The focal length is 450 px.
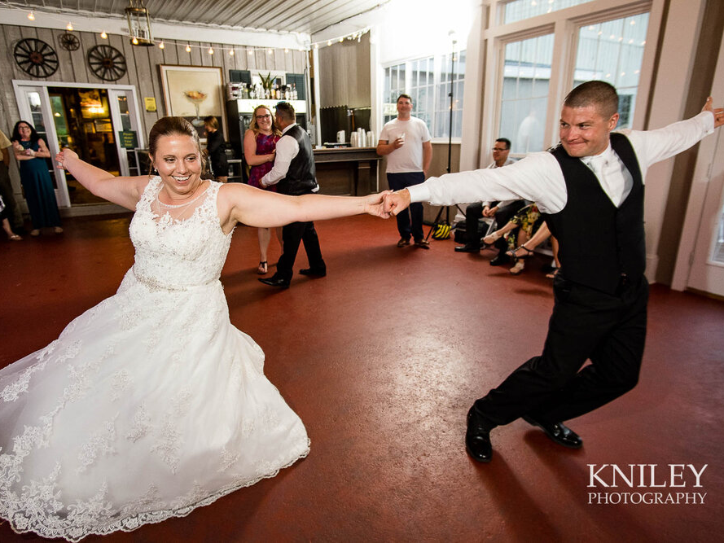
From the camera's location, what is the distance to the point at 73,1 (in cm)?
770

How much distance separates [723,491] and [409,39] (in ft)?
24.8

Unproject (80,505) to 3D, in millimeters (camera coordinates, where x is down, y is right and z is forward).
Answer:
(905, -1092, 1700)

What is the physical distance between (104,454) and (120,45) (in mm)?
9440

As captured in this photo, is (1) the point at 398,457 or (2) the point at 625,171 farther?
(1) the point at 398,457

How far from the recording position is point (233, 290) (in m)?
4.50

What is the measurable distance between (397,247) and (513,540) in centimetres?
457

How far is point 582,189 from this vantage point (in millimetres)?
1803

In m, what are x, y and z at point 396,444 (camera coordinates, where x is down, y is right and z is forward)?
(0.88, 0.17, 2.30)

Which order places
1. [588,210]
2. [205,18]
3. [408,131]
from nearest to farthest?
[588,210], [408,131], [205,18]

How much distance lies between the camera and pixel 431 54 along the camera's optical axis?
7.33 meters

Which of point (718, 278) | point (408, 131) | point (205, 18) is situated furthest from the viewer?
point (205, 18)

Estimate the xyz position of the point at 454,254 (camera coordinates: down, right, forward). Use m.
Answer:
(-0.22, 1.18, 5.79)

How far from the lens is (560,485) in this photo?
6.68 ft

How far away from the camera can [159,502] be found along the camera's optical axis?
181 centimetres

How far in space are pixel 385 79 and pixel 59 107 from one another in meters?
9.53

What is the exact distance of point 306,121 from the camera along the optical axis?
9829mm

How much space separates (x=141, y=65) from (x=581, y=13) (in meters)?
8.06

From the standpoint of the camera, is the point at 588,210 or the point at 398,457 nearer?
the point at 588,210

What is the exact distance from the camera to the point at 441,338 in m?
3.45

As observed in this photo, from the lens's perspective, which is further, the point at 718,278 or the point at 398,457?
the point at 718,278

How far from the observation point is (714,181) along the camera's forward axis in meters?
4.09

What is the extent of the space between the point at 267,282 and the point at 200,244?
2.66 metres
